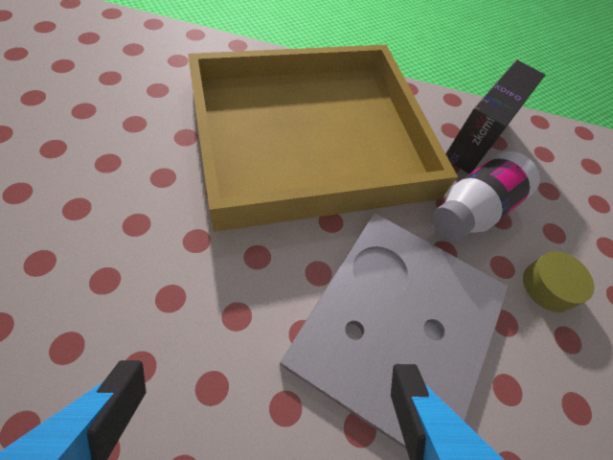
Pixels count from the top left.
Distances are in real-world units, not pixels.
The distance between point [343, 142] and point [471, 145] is 0.11 m.
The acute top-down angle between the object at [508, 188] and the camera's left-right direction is 38 degrees.
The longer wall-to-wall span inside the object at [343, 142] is 0.19 m.
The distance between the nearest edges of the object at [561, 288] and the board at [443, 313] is 0.02 m.
